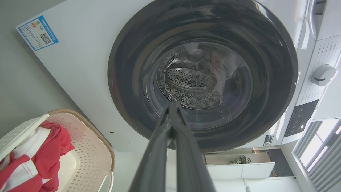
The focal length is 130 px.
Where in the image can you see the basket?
(88, 141)

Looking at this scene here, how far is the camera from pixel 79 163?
441 millimetres

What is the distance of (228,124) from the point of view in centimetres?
43.6

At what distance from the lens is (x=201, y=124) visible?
0.470m

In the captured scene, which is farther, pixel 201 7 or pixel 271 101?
pixel 271 101

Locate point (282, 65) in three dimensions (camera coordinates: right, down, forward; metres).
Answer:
(0.261, -0.086, 0.295)

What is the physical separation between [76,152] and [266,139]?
0.716 m

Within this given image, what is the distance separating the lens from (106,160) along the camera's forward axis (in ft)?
1.483

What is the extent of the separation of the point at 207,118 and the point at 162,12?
1.148 feet

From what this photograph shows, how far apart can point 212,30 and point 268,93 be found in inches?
8.86

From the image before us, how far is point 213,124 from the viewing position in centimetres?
45.8

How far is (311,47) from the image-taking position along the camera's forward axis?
30.8 centimetres

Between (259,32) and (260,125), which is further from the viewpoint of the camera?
(260,125)

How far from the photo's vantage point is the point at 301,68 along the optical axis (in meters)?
0.339

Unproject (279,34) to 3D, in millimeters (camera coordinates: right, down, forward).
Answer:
(230, -143, 262)

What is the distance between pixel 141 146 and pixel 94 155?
0.187 m

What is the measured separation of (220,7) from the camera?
0.251m

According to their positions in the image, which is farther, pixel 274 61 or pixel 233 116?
pixel 233 116
